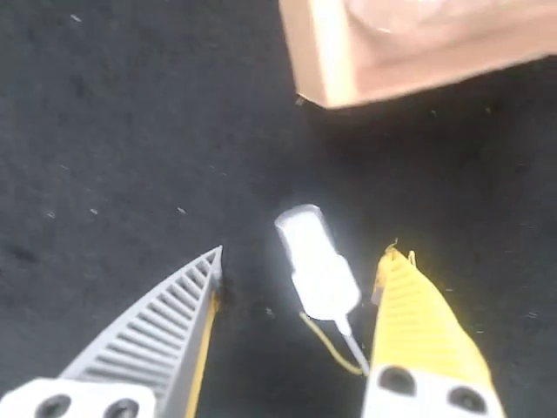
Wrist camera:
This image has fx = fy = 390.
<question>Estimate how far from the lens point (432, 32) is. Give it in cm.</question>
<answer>15.0 centimetres.</answer>
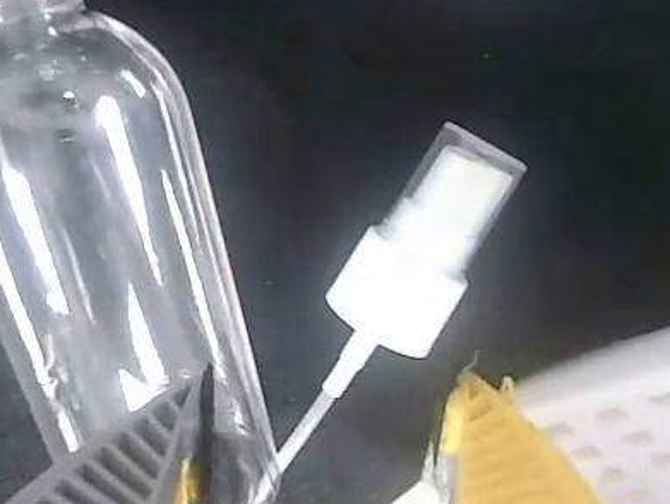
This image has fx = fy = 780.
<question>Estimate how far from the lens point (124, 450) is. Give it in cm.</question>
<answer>11.0 centimetres.</answer>
